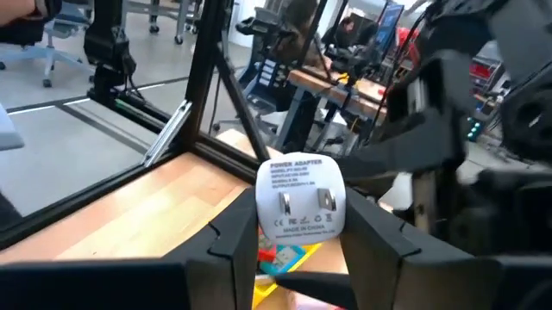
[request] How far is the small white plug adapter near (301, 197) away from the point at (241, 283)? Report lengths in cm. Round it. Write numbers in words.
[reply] Three centimetres.
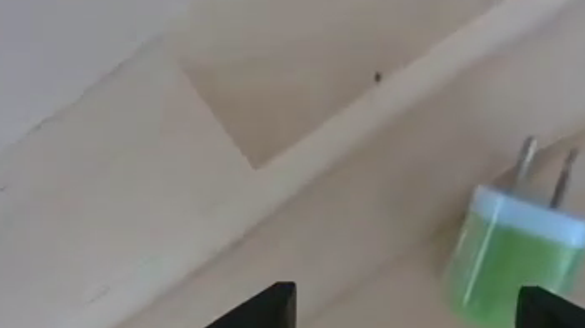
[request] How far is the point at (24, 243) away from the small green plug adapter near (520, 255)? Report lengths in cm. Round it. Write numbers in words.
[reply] Fifteen centimetres.
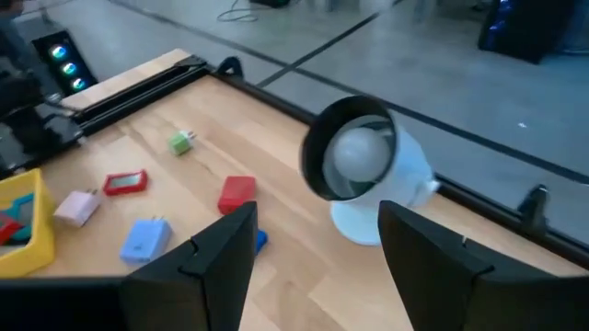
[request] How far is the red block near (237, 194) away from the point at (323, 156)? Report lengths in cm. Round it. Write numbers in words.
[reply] Fifteen centimetres.
